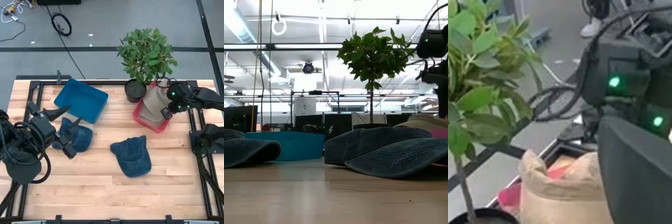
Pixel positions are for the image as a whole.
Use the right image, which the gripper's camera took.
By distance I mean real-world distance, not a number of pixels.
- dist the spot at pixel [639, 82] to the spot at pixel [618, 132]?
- 19.2 in
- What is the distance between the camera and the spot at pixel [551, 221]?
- 26.9 in
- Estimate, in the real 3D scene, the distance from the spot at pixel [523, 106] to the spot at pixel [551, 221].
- 8.9 in
